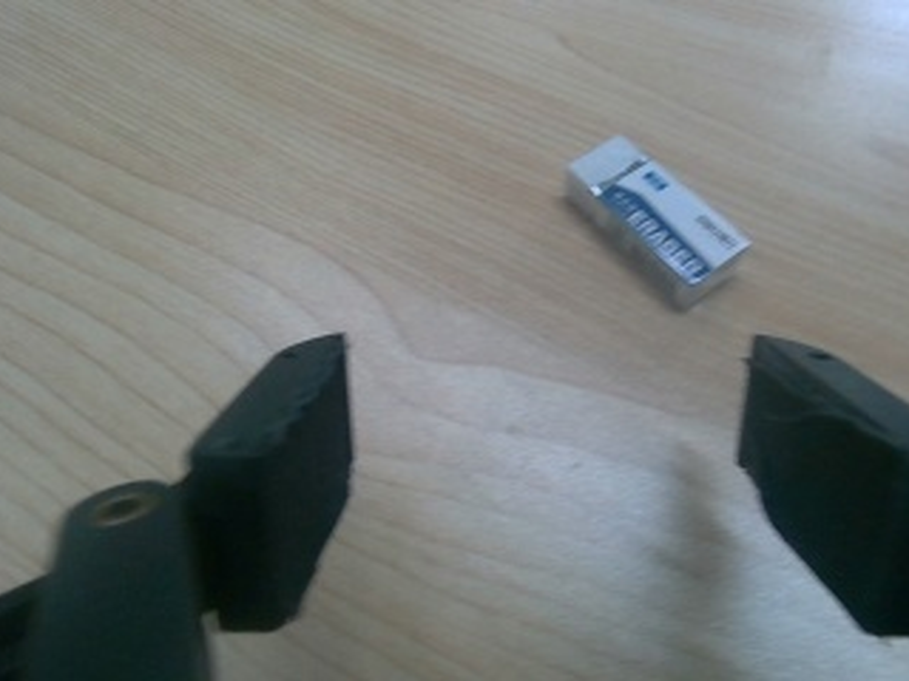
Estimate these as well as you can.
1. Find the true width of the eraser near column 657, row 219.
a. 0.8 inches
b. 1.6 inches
a
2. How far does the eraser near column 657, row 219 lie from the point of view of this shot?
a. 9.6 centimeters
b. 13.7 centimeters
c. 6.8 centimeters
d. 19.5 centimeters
b
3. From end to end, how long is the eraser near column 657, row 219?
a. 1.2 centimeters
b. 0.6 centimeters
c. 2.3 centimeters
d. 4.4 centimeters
d
